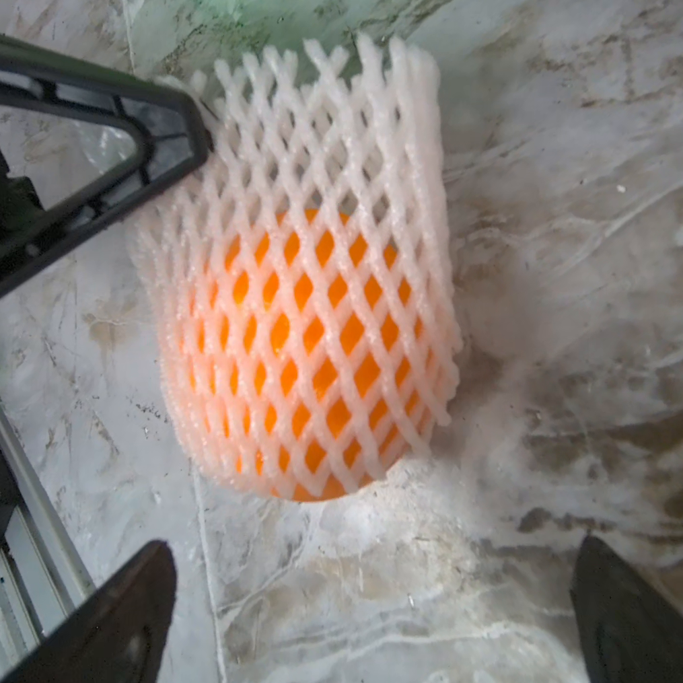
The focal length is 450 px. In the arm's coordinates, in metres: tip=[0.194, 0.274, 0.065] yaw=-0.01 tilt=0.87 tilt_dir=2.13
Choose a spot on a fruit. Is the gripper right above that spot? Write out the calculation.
Fruit: pixel (304, 323)
Spot straight below the gripper: (469, 521)
Offset right in the picture ≈ -0.017 m
Offset up in the picture ≈ 0.049 m
Picture right, in the arm's axes = (cos(yaw), sin(yaw)) = (cos(-0.01), sin(-0.01)) = (1.000, -0.010)
Picture up, in the arm's axes = (-sin(yaw), cos(yaw)) = (0.010, 1.000)
Move = offset right × picture right + offset up × picture up = -0.017 × (1.000, -0.010) + 0.049 × (0.010, 1.000) = (-0.017, 0.049) m
Goal = tip + move = (0.194, 0.274) + (-0.017, 0.049) = (0.177, 0.323) m
Length of the move = √((-0.017)² + 0.049²) = 0.052 m
Lined up (within 0.02 m)? 0.052 ≥ 0.02, so no
